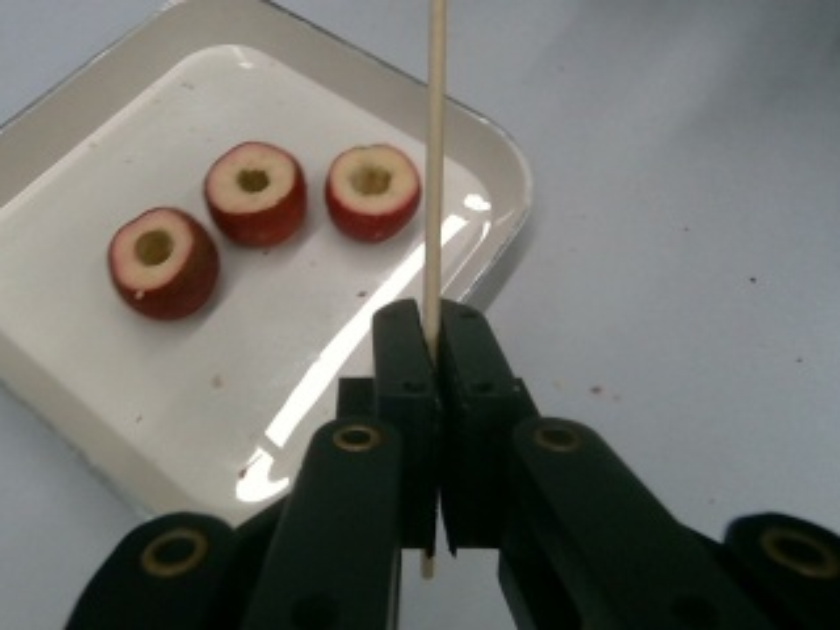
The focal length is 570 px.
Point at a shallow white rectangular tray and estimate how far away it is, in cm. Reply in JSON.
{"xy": [190, 400], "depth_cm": 16.0}
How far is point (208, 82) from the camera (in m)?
0.209
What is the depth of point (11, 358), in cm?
16.1
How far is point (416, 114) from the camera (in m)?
0.194
